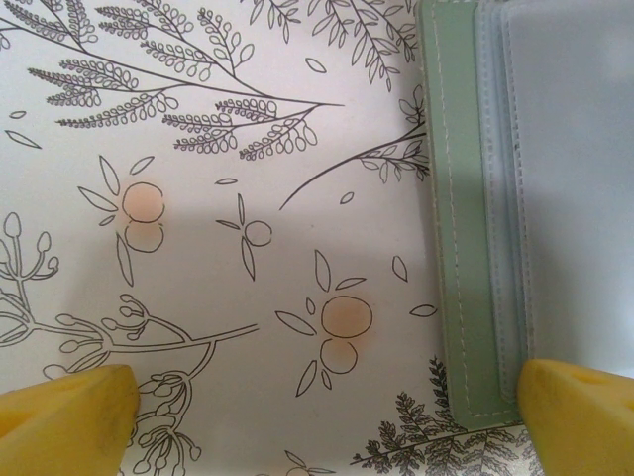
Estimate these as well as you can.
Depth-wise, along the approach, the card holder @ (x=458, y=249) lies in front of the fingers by 16 mm.
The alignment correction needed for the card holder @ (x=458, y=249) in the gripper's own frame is 32 mm to the right and 28 mm up.
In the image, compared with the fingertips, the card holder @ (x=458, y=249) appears higher.
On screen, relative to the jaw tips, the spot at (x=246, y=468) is lower.
